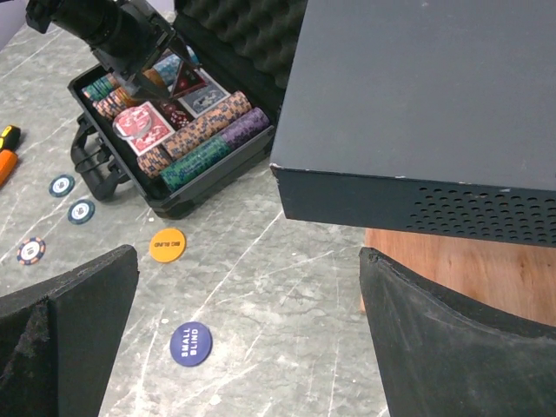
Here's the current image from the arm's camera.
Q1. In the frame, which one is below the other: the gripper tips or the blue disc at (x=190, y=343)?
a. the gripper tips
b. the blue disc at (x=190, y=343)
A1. b

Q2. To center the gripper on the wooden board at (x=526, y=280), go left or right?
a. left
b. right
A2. b

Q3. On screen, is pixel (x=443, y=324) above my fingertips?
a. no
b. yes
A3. a

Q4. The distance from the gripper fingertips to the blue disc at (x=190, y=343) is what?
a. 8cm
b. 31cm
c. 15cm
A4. b

